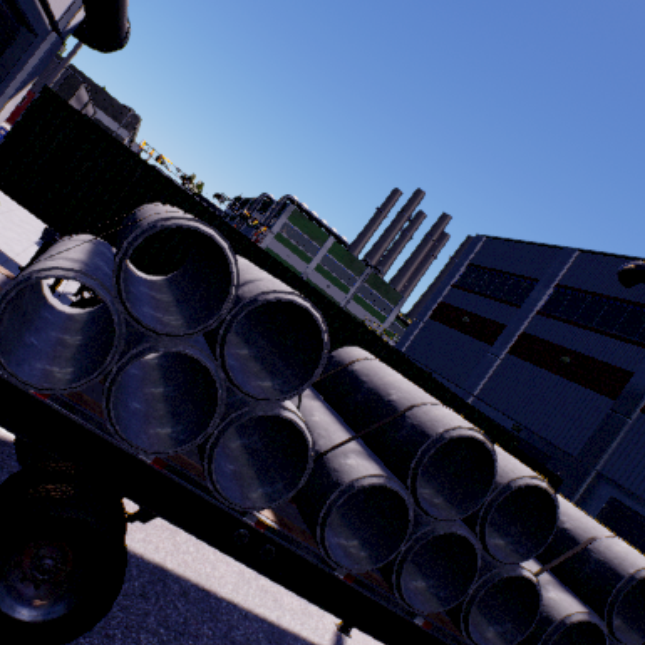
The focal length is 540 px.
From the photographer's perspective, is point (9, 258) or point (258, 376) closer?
point (258, 376)

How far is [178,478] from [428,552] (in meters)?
2.84

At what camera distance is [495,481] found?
16.3 ft

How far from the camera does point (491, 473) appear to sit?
499 centimetres

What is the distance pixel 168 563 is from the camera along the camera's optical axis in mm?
6017

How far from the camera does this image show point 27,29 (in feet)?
38.5

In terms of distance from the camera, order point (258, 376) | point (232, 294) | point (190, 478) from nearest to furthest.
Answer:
point (232, 294) → point (190, 478) → point (258, 376)

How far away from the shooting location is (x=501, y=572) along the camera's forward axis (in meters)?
5.31

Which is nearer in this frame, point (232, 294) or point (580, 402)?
point (232, 294)

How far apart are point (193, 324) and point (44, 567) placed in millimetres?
1960

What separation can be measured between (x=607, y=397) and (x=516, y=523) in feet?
73.4

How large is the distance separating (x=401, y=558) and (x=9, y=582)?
3.05 meters

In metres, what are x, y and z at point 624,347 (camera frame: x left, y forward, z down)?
(-13.42, 26.15, 0.93)

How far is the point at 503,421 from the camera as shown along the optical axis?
28879 mm

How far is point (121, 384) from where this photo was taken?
449 centimetres

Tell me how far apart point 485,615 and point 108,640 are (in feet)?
11.8

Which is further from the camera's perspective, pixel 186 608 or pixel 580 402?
pixel 580 402

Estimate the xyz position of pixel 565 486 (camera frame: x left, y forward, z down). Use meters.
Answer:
(-9.89, 24.44, 6.63)

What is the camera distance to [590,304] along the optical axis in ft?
95.2

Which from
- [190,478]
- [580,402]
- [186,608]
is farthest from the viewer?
[580,402]

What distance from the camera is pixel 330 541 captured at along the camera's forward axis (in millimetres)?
4905

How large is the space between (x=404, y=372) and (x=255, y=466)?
6756 mm

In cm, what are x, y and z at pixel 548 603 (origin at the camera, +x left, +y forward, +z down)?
(-217, 590, 273)
